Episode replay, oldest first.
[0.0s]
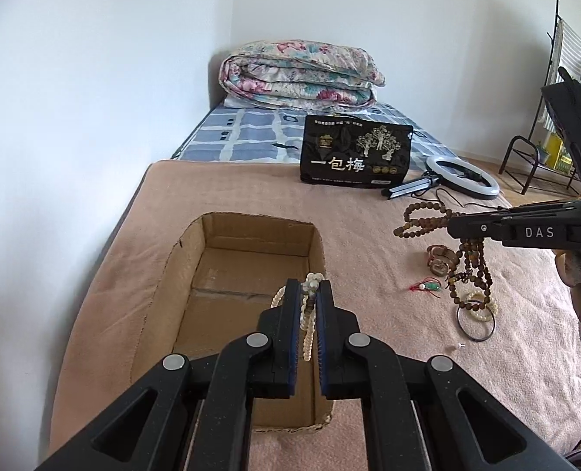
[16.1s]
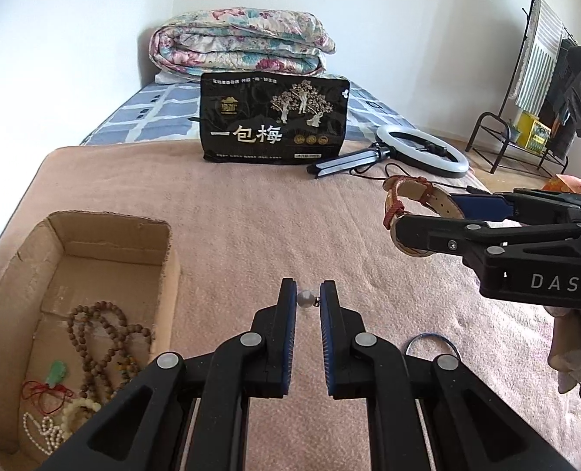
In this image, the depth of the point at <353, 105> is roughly 876 mm.
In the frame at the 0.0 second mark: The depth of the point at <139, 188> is 504 mm.
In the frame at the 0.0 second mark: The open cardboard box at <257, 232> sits 370 mm from the camera.
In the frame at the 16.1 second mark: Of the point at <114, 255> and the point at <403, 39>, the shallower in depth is the point at <114, 255>.
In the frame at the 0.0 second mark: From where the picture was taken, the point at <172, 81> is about 594 mm away.
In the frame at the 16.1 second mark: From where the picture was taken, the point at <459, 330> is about 241 mm away.
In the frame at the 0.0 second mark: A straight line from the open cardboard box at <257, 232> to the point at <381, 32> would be 1603 mm long.
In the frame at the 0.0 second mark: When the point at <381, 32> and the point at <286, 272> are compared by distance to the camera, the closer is the point at <286, 272>.
